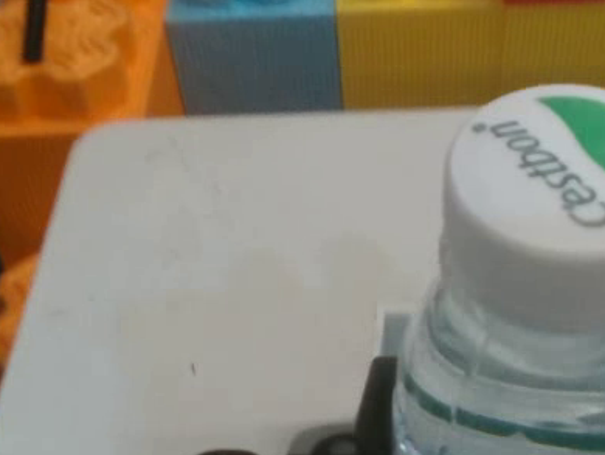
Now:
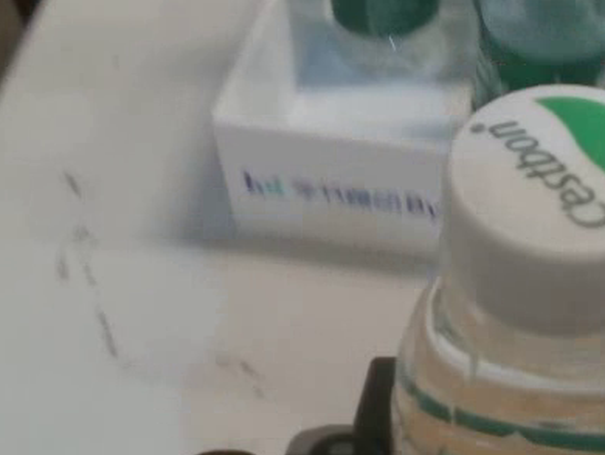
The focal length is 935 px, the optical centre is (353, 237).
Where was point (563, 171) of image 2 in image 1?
moved
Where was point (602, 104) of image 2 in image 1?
moved
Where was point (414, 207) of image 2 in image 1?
out of view
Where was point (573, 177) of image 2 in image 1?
moved
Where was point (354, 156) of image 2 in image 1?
out of view
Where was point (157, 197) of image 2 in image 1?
out of view
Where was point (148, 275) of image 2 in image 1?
out of view
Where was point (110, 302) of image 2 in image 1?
out of view
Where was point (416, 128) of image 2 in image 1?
out of view
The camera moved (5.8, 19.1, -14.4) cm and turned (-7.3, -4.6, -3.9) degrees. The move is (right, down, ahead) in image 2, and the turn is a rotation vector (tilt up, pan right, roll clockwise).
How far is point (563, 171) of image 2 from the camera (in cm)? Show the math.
Same point in image 1: it moved, so can't triangulate
Depth ≈ 13.2 cm
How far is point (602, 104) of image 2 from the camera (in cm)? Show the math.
Same point in image 1: it moved, so can't triangulate
Depth ≈ 14.2 cm
